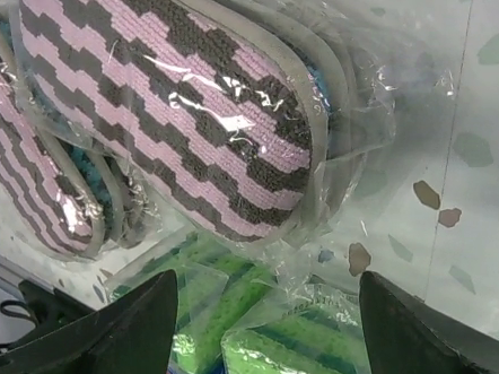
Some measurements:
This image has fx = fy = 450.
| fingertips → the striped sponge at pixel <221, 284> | 8.8cm |
